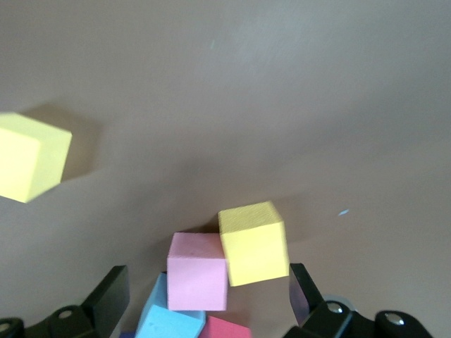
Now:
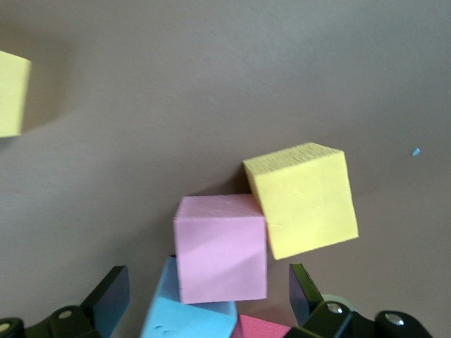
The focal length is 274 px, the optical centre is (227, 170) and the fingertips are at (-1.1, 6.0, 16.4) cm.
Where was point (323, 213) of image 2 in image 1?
[265, 260]
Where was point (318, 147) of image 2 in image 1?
[268, 212]
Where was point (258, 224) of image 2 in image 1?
[222, 264]
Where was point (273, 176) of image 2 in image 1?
[234, 234]
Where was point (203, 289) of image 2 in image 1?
[183, 302]
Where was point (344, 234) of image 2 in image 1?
[278, 274]
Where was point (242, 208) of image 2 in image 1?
[213, 249]
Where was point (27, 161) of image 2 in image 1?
[65, 201]
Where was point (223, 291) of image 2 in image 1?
[196, 304]
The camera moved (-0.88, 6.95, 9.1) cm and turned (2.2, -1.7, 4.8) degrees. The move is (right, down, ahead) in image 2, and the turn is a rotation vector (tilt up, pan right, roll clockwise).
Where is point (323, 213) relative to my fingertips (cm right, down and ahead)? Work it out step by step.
In image 1: (265, 260)
Lens distortion: small
With the camera's turn undone = (265, 260) rotated by (-2.2, 1.7, -4.8) degrees = (282, 268)
Parallax in y = 268 − 213 = 55 px
Pixels from centre = 268 − 170 = 98 px
Depth = (focal length × move down − pixels from centre × move ahead) ÷ parallax = (274 × 6.95 − 98 × 9.1) ÷ 55 = (1904.3 − 891.8) ÷ 55 = 1012.5 ÷ 55 = 18.4 cm
Right of the camera = (x − centre x) × depth ÷ focal length = (323 − 227) × 18.4 ÷ 274 = 6.4 cm
Down from the camera = (y − centre y) × depth ÷ focal length = (213 − 170) × 18.4 ÷ 274 = 2.9 cm
From the fingertips = (right, down, depth) − fingertips = (6.4, 2.9, 18.4) − (-1.1, 6.0, 16.4) = (7.5, -3.1, 2.0) cm
Between the fingers? no
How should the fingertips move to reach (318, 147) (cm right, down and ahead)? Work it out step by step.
In image 1: (268, 212)
Lens distortion: small
With the camera's turn undone = (268, 212) rotated by (-2.2, 1.7, -4.8) degrees = (280, 219)
Parallax in y = 219 − 147 = 72 px
Pixels from centre = 219 − 170 = 49 px
Depth = (focal length × move down − pixels from centre × move ahead) ÷ parallax = (274 × 6.95 − 49 × 9.1) ÷ 72 = (1904.3 − 445.9) ÷ 72 = 1458.4 ÷ 72 = 20.3 cm
Right of the camera = (x − centre x) × depth ÷ focal length = (318 − 227) × 20.3 ÷ 274 = 6.7 cm
Down from the camera = (y − centre y) × depth ÷ focal length = (147 − 170) × 20.3 ÷ 274 = -1.7 cm
From the fingertips = (right, down, depth) − fingertips = (6.7, -1.7, 20.3) − (-1.1, 6.0, 16.4) = (7.8, -7.7, 3.9) cm
Between the fingers? no
